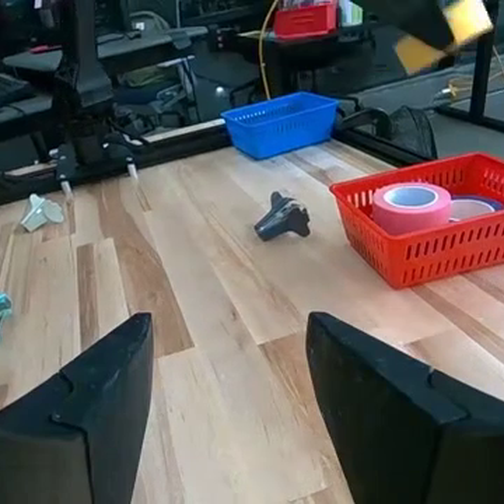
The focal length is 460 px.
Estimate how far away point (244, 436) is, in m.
0.273
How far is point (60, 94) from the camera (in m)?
0.677
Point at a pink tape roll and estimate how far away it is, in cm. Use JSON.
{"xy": [410, 205], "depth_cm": 38.4}
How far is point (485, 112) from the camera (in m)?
3.169
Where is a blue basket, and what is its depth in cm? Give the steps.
Location: (279, 125)
Endpoints: (232, 138), (335, 111)
Size in pixels = √((335 - 232)² + (138 - 111)²) = 106 px
Physical size ≈ 15.7 cm
Distance = focal length × physical size / size in pixels = 460 × 15.7 / 106 = 68.1 cm
